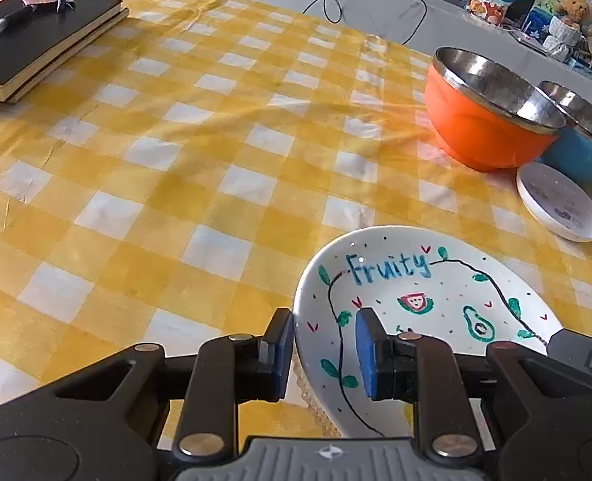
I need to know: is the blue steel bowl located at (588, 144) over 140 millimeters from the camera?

yes

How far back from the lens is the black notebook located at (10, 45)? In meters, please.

about 0.254 meters

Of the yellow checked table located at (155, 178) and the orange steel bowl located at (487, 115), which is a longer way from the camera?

the orange steel bowl

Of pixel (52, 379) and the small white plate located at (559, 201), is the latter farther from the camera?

yes

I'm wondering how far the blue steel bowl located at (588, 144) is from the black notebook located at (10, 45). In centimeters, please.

about 47.7 centimeters

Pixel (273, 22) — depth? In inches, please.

about 17.5 inches

